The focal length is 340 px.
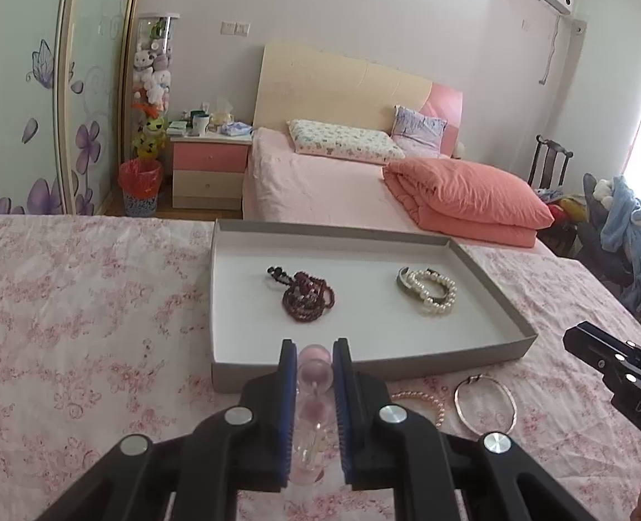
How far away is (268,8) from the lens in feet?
5.431

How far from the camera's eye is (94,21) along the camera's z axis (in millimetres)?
1042

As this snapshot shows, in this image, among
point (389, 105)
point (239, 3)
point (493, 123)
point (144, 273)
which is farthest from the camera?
point (493, 123)

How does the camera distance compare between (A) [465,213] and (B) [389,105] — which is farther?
(B) [389,105]

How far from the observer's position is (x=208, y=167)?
181.5 cm

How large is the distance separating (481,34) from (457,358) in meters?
2.709

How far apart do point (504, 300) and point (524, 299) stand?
0.105m

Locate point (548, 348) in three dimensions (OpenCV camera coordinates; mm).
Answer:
(284, 107, 345)

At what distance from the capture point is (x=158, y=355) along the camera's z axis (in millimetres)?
242

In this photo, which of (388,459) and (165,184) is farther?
(165,184)

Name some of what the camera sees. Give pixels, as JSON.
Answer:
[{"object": "bangle", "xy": [485, 404]}]

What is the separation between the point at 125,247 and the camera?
0.346 m

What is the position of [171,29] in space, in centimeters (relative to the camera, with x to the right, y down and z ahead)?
(-85.3, -134.5, 150.4)

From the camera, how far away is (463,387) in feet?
0.907

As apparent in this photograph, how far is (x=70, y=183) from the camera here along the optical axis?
1.184 m

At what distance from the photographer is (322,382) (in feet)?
0.375

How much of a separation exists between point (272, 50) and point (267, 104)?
356mm

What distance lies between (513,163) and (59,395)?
131.42 inches
